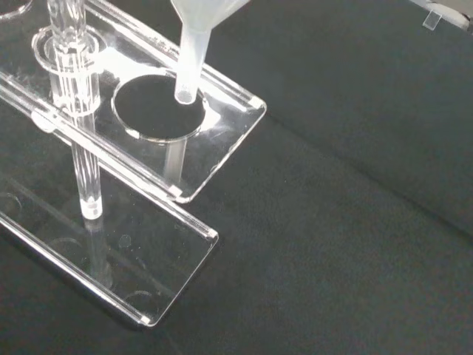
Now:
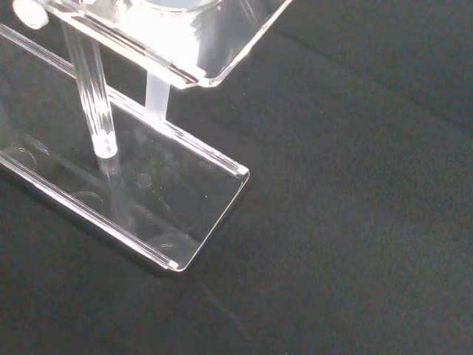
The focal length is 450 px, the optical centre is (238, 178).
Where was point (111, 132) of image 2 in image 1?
[99, 197]
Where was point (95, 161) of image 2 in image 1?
[81, 220]
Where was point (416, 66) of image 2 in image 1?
[369, 142]
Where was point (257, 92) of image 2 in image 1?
[229, 161]
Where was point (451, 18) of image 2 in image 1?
[402, 99]
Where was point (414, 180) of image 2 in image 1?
[362, 247]
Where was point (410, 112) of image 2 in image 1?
[362, 184]
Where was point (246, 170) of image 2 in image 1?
[215, 233]
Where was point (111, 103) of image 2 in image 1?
[99, 167]
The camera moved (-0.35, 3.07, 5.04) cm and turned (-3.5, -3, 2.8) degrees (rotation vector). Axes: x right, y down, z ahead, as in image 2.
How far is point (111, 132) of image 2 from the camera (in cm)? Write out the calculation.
In image 1: (99, 197)
Lens distortion: small
Corrected for the turn = (99, 197) rotated by (3.5, 3, -2.8) degrees = (125, 176)
Parallax in y = 176 - 132 = 44 px
Pixels from centre = 176 - 178 = -2 px
Depth = (focal length · move down - pixels from centre · move ahead) / parallax = (450 · 3.07 - (-2) · 5.04) / 44 = (1381.5 - (-10.08)) / 44 = 1391.58 / 44 = 31.6 cm
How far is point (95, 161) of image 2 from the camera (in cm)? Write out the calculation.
In image 1: (81, 220)
Lens distortion: small
Corrected for the turn = (81, 220) rotated by (3.5, 3, -2.8) degrees = (109, 199)
Parallax in y = 199 - 161 = 38 px
Pixels from centre = 199 - 178 = 21 px
Depth = (focal length · move down - pixels from centre · move ahead) / parallax = (450 · 3.07 - 21 · 5.04) / 38 = (1381.5 - 105.84) / 38 = 1275.66 / 38 = 33.6 cm
